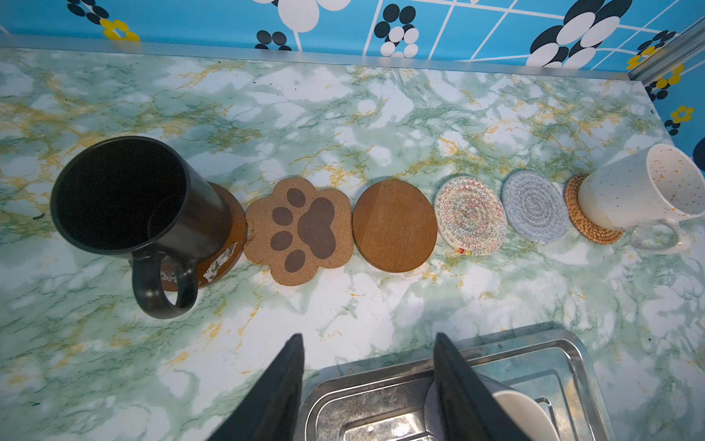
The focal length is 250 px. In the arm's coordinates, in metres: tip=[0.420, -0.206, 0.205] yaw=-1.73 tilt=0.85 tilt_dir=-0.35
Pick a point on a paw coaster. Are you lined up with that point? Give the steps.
Paw coaster: at (301, 233)
Going straight down, the gripper lands at: (326, 321)
Error right in the picture ≈ -0.034 m
Error up in the picture ≈ 0.089 m
Picture right, in the arm's axes = (cos(yaw), sin(yaw)) = (cos(-1.73), sin(-1.73)) = (-0.159, -0.987)
Picture up, in the arm's axes = (-sin(yaw), cos(yaw)) = (0.987, -0.159)
Move = error right × picture right + error up × picture up = -0.034 × (-0.159, -0.987) + 0.089 × (0.987, -0.159) = (0.093, 0.019) m
New position = tip + move = (0.420, -0.206) + (0.093, 0.019) = (0.513, -0.187) m
Distance to move = √(0.093² + 0.019²) = 0.095 m
Lined up (within 0.02 m)? 0.095 ≥ 0.02, so no
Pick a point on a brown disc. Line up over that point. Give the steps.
Brown disc: at (231, 244)
Going straight down, the gripper lands at: (326, 321)
Error right in the picture ≈ -0.106 m
Error up in the picture ≈ 0.072 m
Picture right, in the arm's axes = (cos(yaw), sin(yaw)) = (cos(-1.73), sin(-1.73)) = (-0.159, -0.987)
Picture up, in the arm's axes = (-sin(yaw), cos(yaw)) = (0.987, -0.159)
Move = error right × picture right + error up × picture up = -0.106 × (-0.159, -0.987) + 0.072 × (0.987, -0.159) = (0.088, 0.093) m
New position = tip + move = (0.420, -0.206) + (0.088, 0.093) = (0.508, -0.113) m
Distance to move = √(0.088² + 0.093²) = 0.128 m
Lined up before moving (within 0.02 m)? 0.128 ≥ 0.02, so no
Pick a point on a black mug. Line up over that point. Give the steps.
Black mug: at (126, 198)
Going straight down, the gripper lands at: (326, 321)
Error right in the picture ≈ -0.181 m
Error up in the picture ≈ 0.095 m
Picture right, in the arm's axes = (cos(yaw), sin(yaw)) = (cos(-1.73), sin(-1.73)) = (-0.159, -0.987)
Picture up, in the arm's axes = (-sin(yaw), cos(yaw)) = (0.987, -0.159)
Move = error right × picture right + error up × picture up = -0.181 × (-0.159, -0.987) + 0.095 × (0.987, -0.159) = (0.123, 0.164) m
New position = tip + move = (0.420, -0.206) + (0.123, 0.164) = (0.543, -0.042) m
Distance to move = √(0.123² + 0.164²) = 0.205 m
Lined up before moving (within 0.02 m)? 0.205 ≥ 0.02, so no
